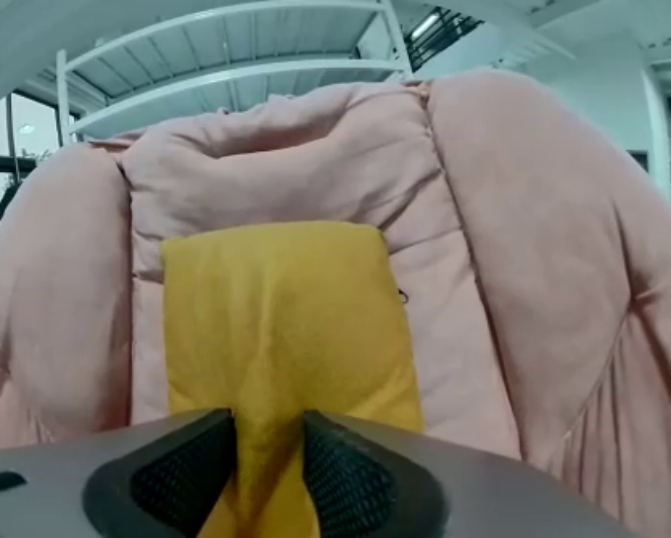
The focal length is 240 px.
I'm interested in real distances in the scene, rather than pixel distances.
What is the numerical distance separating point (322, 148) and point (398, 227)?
0.102 m

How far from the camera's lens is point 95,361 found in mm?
130

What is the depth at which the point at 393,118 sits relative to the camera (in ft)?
0.812

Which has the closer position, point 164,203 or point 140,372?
point 140,372

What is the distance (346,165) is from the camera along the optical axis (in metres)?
0.226

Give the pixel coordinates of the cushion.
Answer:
(285, 316)

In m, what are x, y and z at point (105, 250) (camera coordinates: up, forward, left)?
(0.024, 0.171, 0.223)

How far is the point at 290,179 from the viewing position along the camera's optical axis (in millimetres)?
213

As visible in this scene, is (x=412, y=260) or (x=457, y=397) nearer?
(x=457, y=397)

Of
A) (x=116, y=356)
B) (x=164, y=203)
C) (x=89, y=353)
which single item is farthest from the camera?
(x=164, y=203)

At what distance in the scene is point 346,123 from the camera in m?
0.236

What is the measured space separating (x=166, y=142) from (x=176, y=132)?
15 mm

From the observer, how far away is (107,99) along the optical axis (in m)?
1.122

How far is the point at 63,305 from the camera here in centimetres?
12.2

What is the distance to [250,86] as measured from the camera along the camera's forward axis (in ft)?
3.782

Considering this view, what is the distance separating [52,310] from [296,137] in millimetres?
279

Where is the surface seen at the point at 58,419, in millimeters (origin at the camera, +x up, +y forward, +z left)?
(-118, 88, 207)

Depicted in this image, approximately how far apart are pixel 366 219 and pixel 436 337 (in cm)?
12.0
